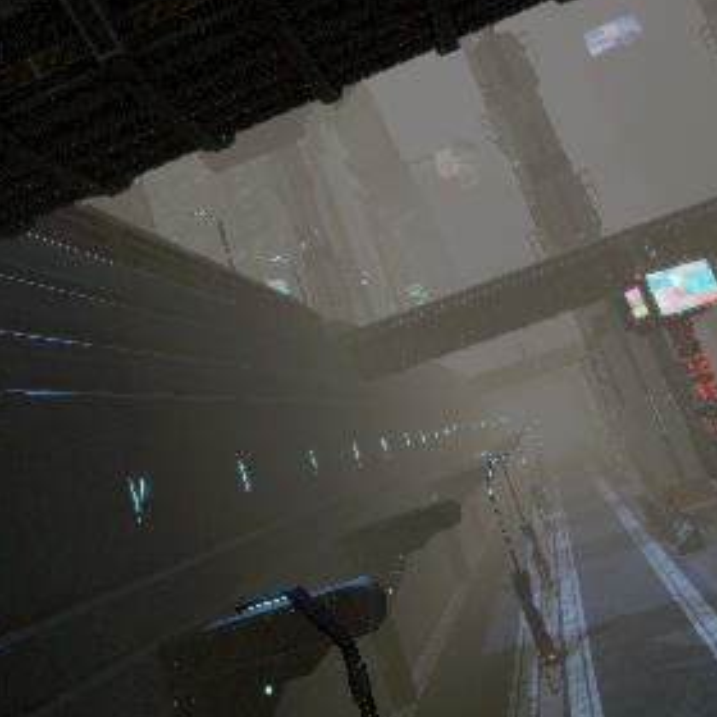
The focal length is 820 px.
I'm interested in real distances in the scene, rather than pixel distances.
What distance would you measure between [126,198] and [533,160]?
22597mm

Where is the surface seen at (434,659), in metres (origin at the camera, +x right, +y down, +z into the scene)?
(2.42, 9.80, 29.27)

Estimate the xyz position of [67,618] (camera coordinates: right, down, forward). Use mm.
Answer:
(-3982, 3443, 11538)

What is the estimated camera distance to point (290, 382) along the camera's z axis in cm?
2577

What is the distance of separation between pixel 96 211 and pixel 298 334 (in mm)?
11282

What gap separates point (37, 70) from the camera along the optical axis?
6.49m

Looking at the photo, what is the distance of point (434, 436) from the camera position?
54.3 metres

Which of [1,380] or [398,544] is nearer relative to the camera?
[1,380]

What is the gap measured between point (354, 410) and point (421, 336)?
4.76 m

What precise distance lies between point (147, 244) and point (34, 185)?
11.8 meters

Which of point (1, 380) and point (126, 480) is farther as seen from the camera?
point (126, 480)

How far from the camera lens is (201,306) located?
66.7ft

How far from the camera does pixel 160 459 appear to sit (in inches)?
633

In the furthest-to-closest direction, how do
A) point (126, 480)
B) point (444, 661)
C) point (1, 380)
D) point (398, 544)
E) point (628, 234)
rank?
point (628, 234) → point (444, 661) → point (398, 544) → point (126, 480) → point (1, 380)

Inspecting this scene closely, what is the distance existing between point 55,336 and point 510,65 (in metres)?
38.4

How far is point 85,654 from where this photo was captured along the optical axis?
11.7 meters

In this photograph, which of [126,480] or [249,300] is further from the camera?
[249,300]

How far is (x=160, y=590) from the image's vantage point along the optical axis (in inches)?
557

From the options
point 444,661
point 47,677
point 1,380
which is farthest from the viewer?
point 444,661

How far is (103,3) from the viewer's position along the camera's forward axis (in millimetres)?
6248

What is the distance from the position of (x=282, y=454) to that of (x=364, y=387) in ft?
44.9

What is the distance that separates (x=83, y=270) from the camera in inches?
588

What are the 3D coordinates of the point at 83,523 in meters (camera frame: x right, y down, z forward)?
(-4.29, 2.47, 12.92)
